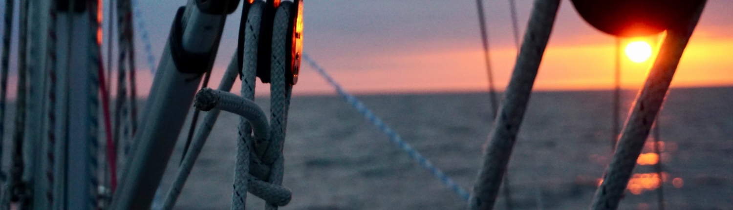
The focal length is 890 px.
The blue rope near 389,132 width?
roughly 1 centimetre
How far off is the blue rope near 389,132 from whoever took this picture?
About 146 centimetres.
